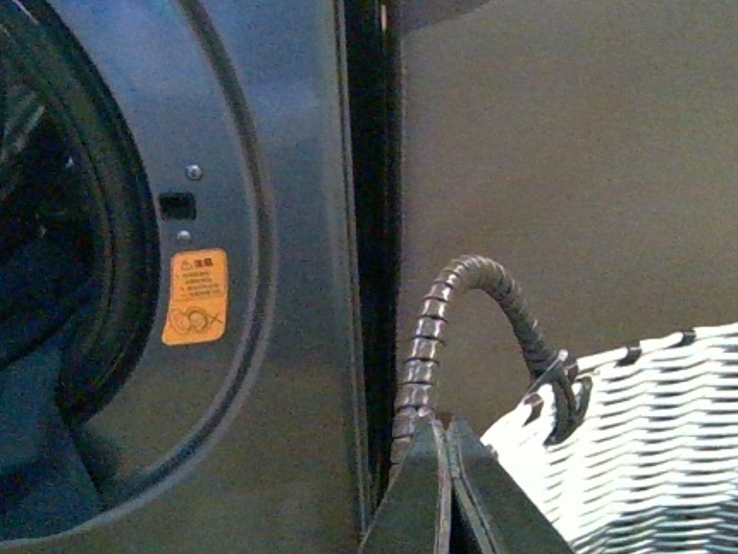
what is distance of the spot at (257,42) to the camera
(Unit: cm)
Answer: Roughly 30.6 centimetres.
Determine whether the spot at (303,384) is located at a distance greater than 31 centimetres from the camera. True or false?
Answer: True.
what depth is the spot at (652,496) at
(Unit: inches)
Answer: Roughly 14.9 inches.
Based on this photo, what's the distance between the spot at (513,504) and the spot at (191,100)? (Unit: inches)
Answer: Roughly 11.3 inches.
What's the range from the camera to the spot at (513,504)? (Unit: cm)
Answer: Roughly 7.9 centimetres.
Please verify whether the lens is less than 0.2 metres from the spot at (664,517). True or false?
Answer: False.
